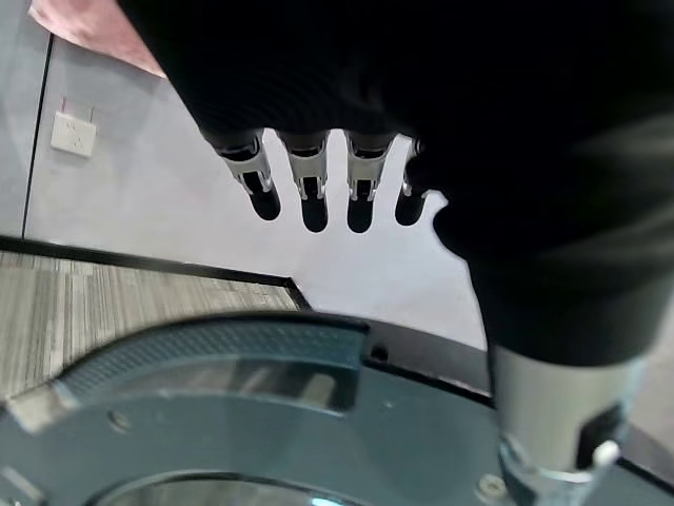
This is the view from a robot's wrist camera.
Of the spot at column 222, row 411 and the spot at column 589, row 297, the one farther from the camera is the spot at column 222, row 411.
The photo places the spot at column 444, row 356 at a depth of 4.0 inches.
Looking at the spot at column 54, row 58 and the spot at column 372, row 102, the camera sits closer to the spot at column 372, row 102.
Seen from the camera, the spot at column 409, row 467 lies at a depth of 4.5 inches.
In this image, the depth of the spot at column 140, row 174 is roughly 33.0 inches.
